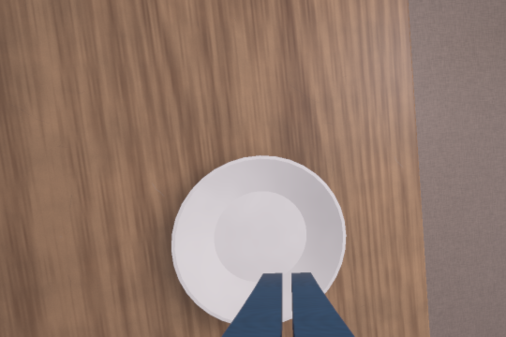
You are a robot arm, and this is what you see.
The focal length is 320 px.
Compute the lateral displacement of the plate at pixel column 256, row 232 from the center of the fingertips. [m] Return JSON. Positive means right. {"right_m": -0.030}
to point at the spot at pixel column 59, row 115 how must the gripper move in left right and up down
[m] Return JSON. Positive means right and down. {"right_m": -0.200, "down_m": -0.054}
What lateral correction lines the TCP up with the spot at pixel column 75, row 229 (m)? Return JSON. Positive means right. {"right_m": -0.192}
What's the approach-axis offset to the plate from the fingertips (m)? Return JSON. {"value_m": 0.201}
